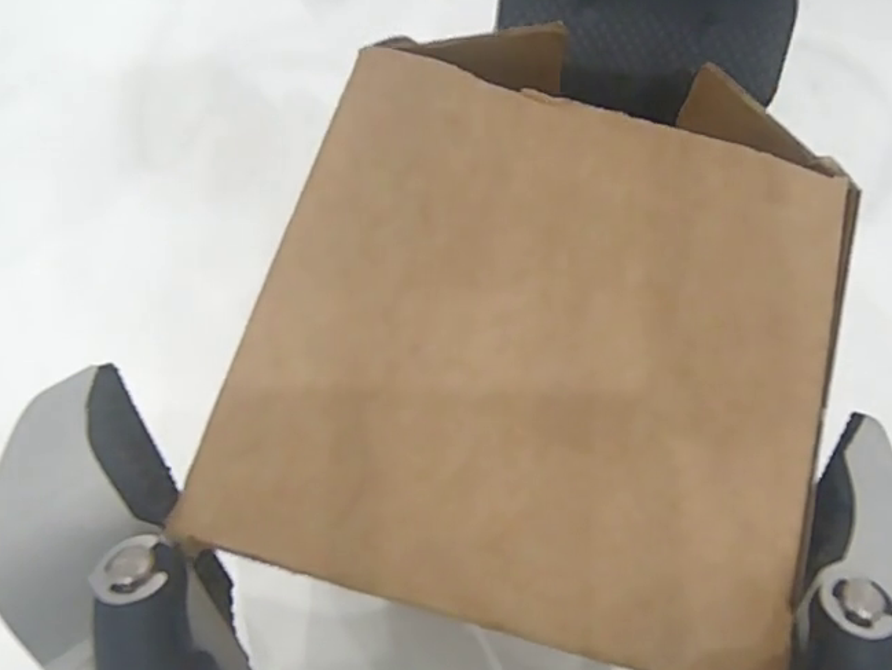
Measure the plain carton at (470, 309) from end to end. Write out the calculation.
Actual span ≈ 8.1 cm
Opposite edges: (276, 253), (823, 411)
Span in pixels = √((823 − 276)² + (411 − 253)²) = 569 px
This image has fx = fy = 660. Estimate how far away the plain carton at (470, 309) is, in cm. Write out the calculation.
Distance from the camera = focal length × actual span / span in pixels = 660 × 8.1 / 569 = 9.4 cm
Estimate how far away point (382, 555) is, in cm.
8.5
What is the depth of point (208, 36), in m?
0.198
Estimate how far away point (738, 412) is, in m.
0.092
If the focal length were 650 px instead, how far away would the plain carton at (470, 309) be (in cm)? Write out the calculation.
Distance from the camera = focal length × actual span / span in pixels = 650 × 8.1 / 569 = 9.3 cm
